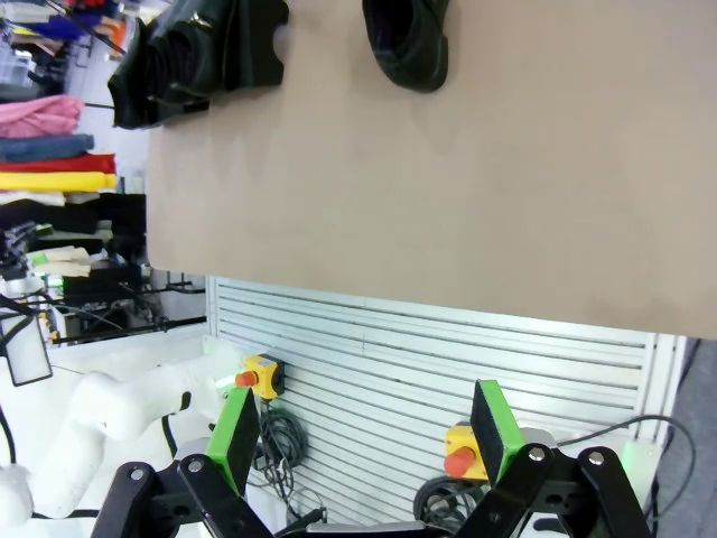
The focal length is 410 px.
1. Is the spot at <180, 385> nearer the camera than the lone shoe @ <409, 46> is?
nope
2. Is the spot at <105, 356> nearer the camera than the spot at <294, 333> is?
nope
3. Is the spot at <457, 184> nearer the camera than the spot at <189, 426> is?
yep
4. Is the spot at <39, 158> nearer the camera than the spot at <577, 38> is?
nope
